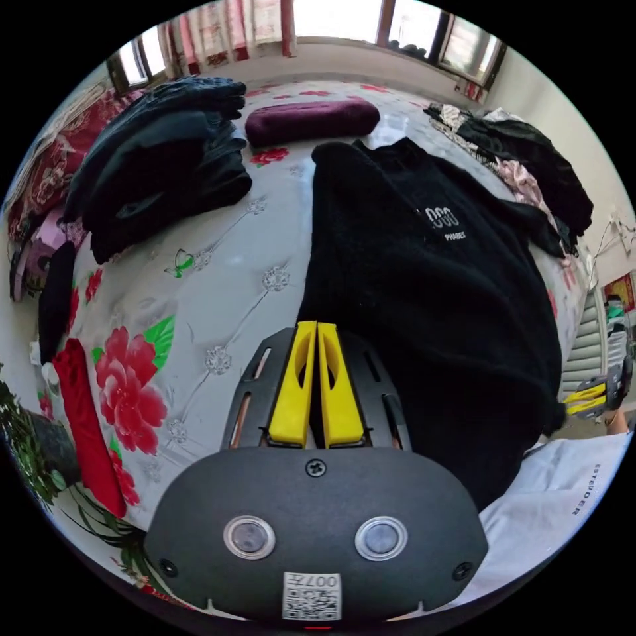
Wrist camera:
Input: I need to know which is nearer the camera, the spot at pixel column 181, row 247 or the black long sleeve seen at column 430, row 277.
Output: The black long sleeve seen at column 430, row 277.
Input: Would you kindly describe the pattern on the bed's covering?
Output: It is pale with large red flowers, green leaves and grey line-like motifs.
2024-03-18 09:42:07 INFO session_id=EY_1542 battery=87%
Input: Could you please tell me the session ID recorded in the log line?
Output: EY_1542
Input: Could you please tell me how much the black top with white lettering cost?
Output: I can't tell from the photo.
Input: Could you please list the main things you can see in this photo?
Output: There is a bed with a black top, a pile of dark clothes, a maroon roll, a long red item, more clothes, a plant, windows with curtains, and grippers with yellow fingers.
